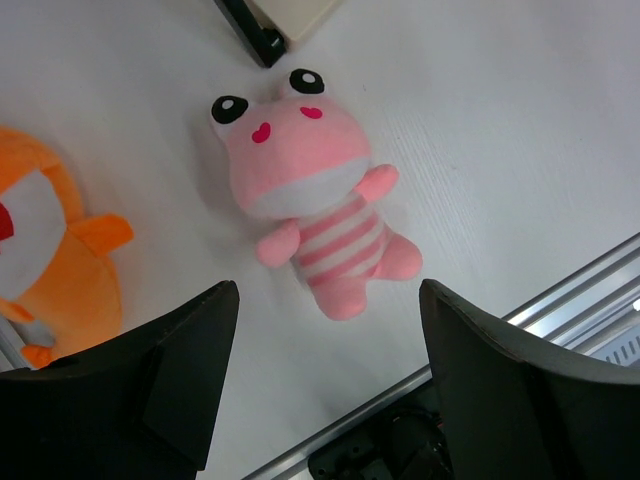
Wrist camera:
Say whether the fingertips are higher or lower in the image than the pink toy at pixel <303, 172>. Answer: lower
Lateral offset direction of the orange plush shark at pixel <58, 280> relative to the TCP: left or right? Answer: left
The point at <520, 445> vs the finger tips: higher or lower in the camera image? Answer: lower
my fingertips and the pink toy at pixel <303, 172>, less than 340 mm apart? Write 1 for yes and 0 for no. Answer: 1
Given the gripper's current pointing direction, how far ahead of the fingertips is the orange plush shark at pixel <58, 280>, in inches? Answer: 2.6
